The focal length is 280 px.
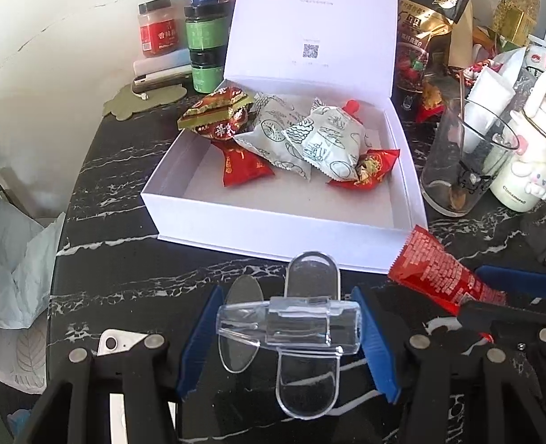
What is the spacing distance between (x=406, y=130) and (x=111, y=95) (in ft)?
1.907

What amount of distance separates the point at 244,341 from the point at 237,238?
0.122 m

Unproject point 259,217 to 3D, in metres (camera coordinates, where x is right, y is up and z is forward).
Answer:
(-0.009, 0.003, 0.190)

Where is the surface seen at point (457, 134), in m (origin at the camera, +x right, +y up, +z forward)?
(0.163, 0.077, 0.195)

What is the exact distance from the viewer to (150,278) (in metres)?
0.218

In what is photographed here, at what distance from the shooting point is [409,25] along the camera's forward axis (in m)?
0.295

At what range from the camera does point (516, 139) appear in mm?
180

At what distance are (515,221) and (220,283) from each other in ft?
1.199

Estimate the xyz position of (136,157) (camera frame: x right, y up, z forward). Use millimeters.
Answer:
(-178, 82, 318)

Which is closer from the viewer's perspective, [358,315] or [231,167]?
[358,315]

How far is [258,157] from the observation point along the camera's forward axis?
0.929ft

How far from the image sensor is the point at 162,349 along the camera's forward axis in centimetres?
7.2

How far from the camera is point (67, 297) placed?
20.0cm

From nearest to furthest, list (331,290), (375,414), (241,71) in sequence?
(331,290) < (375,414) < (241,71)

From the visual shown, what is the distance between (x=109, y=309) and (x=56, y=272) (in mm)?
86

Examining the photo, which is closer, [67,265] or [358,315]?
[358,315]

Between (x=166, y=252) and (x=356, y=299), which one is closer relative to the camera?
(x=356, y=299)

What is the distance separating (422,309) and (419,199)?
93 mm

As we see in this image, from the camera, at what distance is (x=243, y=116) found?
243mm

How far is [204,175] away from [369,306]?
0.237 metres

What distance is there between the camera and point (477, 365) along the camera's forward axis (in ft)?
0.194

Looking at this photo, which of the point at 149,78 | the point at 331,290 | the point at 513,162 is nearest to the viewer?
the point at 331,290

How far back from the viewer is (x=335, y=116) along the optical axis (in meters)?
0.268
